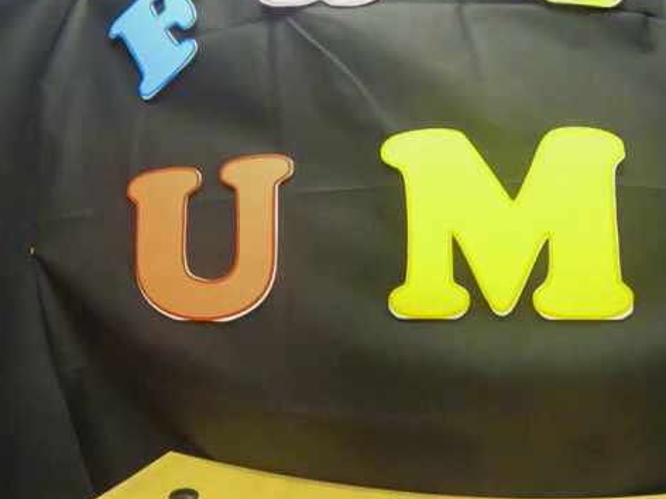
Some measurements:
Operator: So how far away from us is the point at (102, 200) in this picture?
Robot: around 78.3 cm
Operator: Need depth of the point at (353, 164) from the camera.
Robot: around 69.7 cm
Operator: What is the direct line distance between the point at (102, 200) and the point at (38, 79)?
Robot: around 37.8 cm
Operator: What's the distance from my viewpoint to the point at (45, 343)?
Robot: around 72.0 cm
